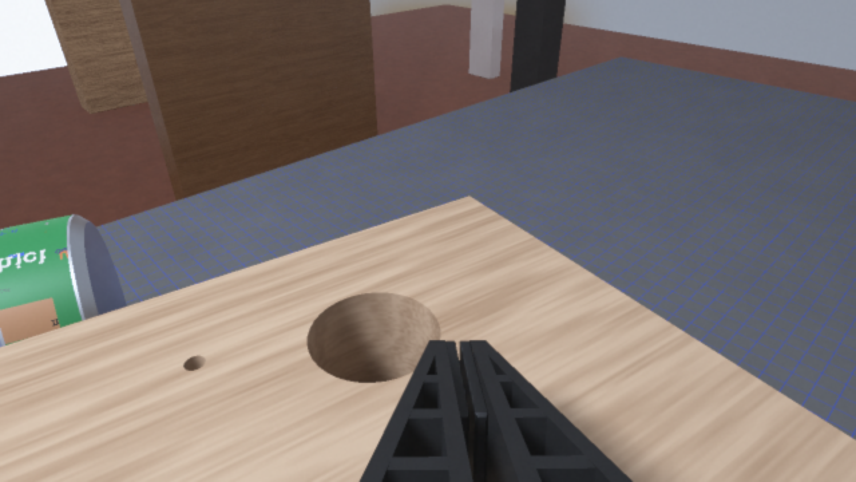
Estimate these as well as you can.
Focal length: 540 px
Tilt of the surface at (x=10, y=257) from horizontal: 18 degrees
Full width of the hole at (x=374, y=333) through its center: 45 mm
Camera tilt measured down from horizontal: 32 degrees
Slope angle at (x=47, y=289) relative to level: 41 degrees
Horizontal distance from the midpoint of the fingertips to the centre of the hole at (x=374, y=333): 55 mm
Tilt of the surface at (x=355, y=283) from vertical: 90 degrees
